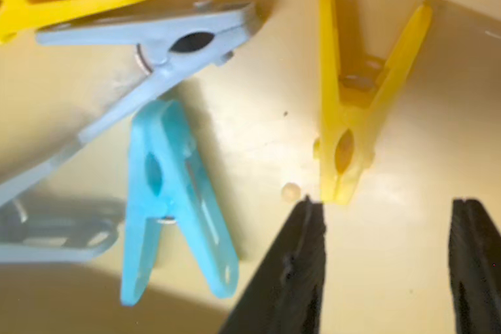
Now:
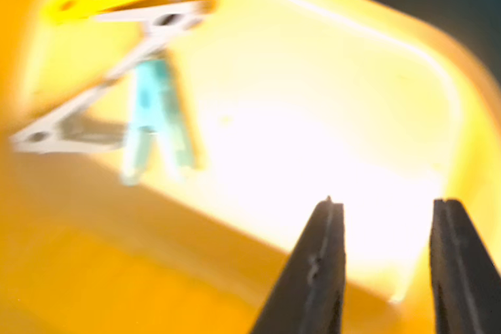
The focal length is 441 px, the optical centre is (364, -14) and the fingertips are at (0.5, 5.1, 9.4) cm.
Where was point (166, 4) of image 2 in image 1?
[185, 15]
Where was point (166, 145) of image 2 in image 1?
[193, 238]
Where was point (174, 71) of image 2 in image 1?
[197, 115]
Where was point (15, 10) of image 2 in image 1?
out of view
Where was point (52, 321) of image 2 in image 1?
out of view
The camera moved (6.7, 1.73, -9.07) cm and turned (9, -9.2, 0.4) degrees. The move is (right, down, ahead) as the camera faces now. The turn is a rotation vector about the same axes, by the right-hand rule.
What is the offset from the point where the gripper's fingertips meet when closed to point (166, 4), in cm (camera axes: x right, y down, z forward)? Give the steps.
In image 1: (185, 15)
Lens distortion: small
Without the rotation = (185, 15) rotated by (-9, 9.2, -0.4) degrees = (261, 84)
Disparity in x = 261 - 166 = 95 px
Pixels from centre = 261 - 364 = -103 px
Depth = (focal length * move right - pixels from centre * move ahead) / disparity = (441 * 6.7 - (-103) * (-9.07)) / 95 = (2954.7 - 934.21) / 95 = 2020.49 / 95 = 21.3 cm
Right of the camera = (x - centre x) * depth / focal length = (166 - 364) * 21.3 / 441 = -9.6 cm
Down from the camera = (y - centre y) * depth / focal length = (4 - (-14)) * 21.3 / 441 = 0.9 cm
From the fingertips = (right, down, depth) - fingertips = (-9.6, 0.9, 21.3) - (0.5, 5.1, 9.4) = (-10.1, -4.2, 11.9) cm
Between the fingers? no
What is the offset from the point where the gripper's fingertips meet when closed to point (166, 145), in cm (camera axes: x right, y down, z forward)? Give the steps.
In image 1: (193, 238)
Lens distortion: small
Without the rotation = (193, 238) rotated by (-9, 9.2, -0.4) degrees = (259, 325)
Disparity in y = 325 - 145 = 180 px
Pixels from centre = 325 - (-14) = 339 px
Depth = (focal length * move down - pixels from centre * move ahead) / disparity = (441 * 1.73 - 339 * (-9.07)) / 180 = (762.93 - (-3074.73)) / 180 = 3837.66 / 180 = 21.3 cm
Right of the camera: about -9.6 cm
Down from the camera: about 7.2 cm
From the fingertips = (right, down, depth) - fingertips = (-9.6, 7.2, 21.3) - (0.5, 5.1, 9.4) = (-10.1, 2.1, 11.9) cm
Between the fingers? no
